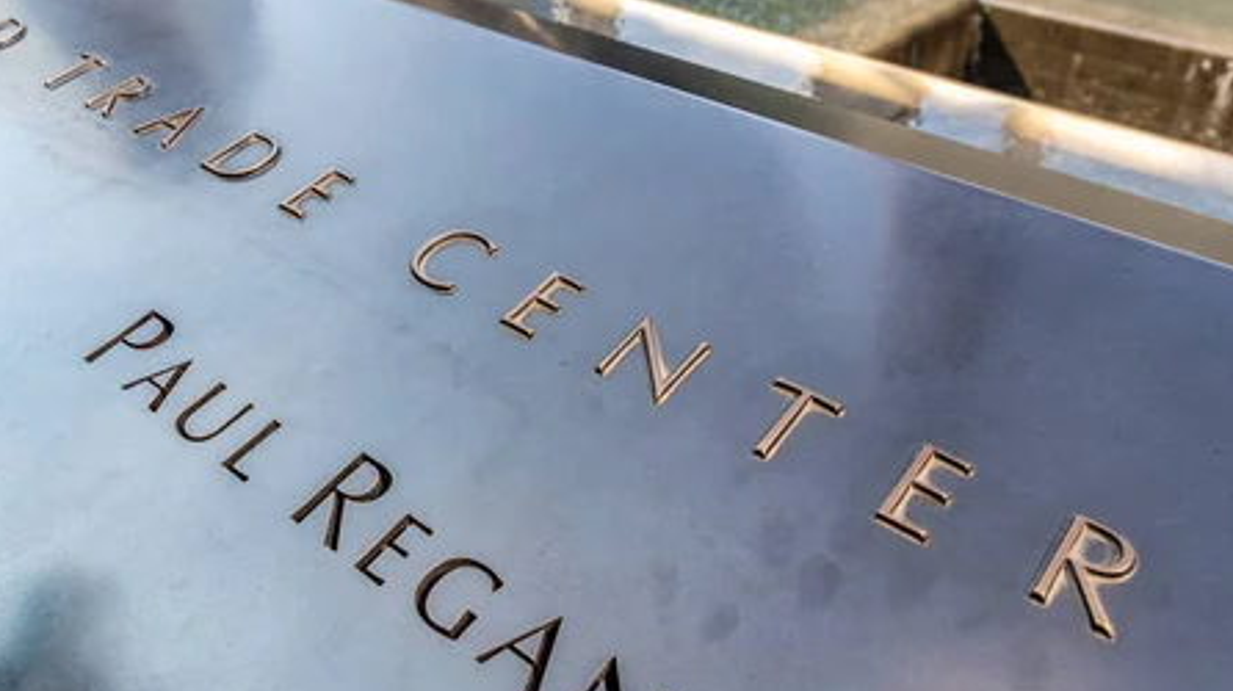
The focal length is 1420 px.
The width across the engraved letter @ (1087, 570) works out to 1.0 in.
